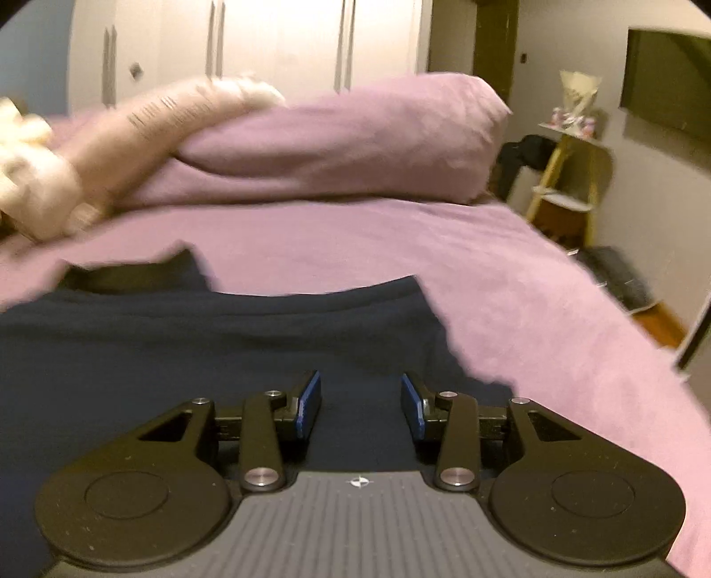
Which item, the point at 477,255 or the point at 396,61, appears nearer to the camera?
the point at 477,255

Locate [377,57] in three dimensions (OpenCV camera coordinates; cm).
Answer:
(10.4, -146.7, 160.6)

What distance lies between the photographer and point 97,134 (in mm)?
406

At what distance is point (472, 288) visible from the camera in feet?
1.036

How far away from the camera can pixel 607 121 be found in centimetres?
134.8

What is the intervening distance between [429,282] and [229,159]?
15.69 inches

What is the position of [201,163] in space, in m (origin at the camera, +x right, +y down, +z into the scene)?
(-0.279, -0.243, 0.502)

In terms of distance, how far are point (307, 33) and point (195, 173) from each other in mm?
1686

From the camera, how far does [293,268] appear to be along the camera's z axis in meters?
0.334

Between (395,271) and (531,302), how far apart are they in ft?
0.467

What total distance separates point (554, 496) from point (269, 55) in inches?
86.64

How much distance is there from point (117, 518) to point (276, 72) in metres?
2.166

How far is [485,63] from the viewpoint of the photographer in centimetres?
261.4

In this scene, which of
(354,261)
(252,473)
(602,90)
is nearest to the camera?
(252,473)

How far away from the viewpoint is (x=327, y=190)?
51.4 cm

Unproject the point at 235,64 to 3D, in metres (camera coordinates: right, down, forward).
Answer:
(-0.756, -1.440, 1.538)

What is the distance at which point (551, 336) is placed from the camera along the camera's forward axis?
0.838ft

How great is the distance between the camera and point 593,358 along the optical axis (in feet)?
0.759

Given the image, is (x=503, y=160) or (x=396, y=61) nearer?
(x=396, y=61)

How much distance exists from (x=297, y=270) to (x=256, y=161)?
27.2cm

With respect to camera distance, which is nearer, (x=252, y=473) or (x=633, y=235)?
(x=252, y=473)

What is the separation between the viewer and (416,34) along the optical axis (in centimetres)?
152.4

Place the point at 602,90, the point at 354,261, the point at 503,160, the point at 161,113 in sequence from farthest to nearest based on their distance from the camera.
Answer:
the point at 503,160 → the point at 602,90 → the point at 161,113 → the point at 354,261
